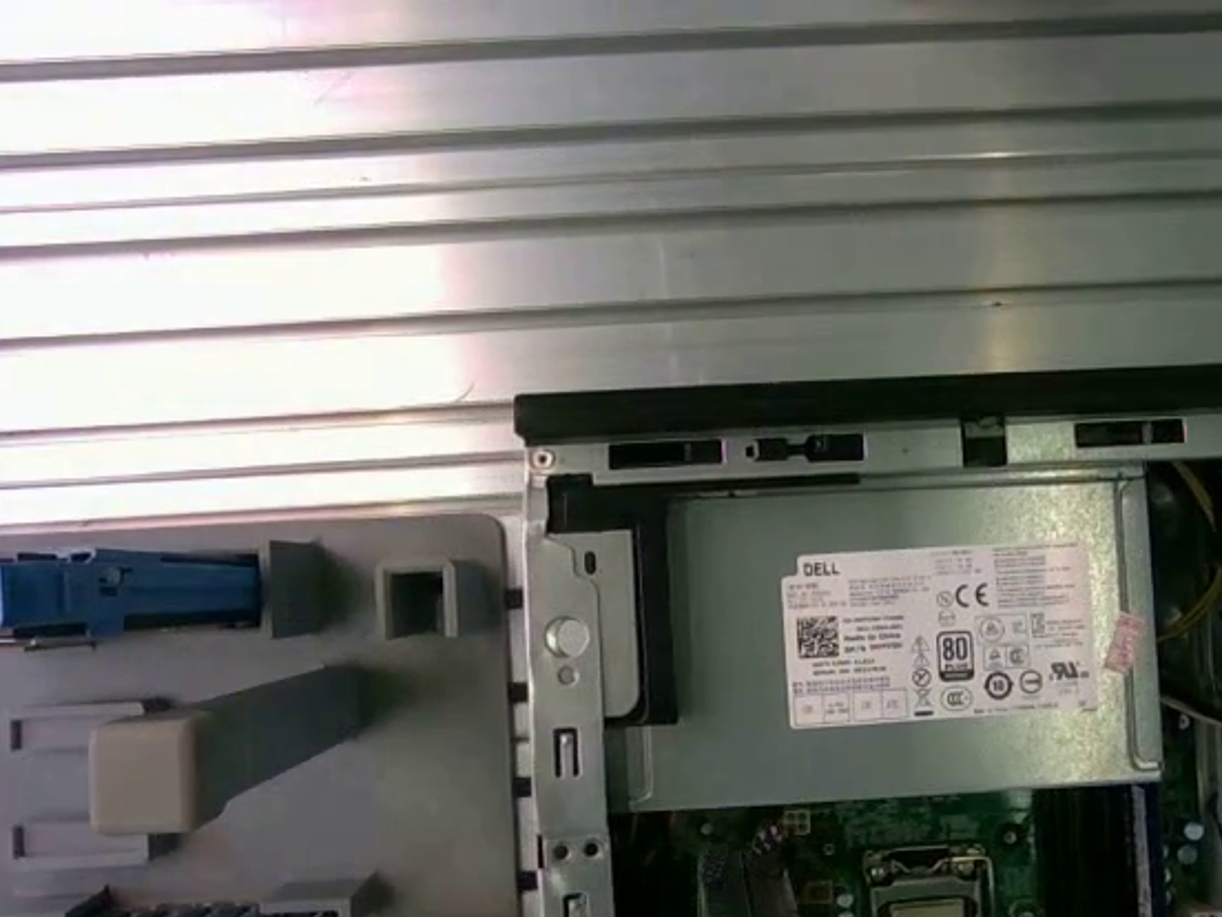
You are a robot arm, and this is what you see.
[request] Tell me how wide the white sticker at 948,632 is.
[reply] 41 mm
